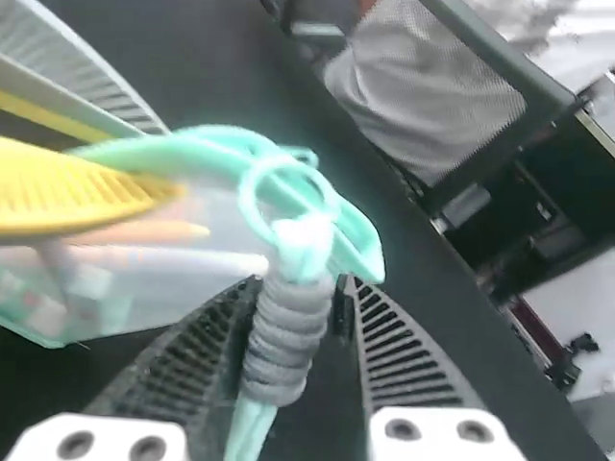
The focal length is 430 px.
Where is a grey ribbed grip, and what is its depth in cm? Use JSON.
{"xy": [291, 316], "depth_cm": 11.6}
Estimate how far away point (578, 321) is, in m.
1.61
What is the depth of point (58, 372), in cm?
25.4
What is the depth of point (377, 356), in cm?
10.2
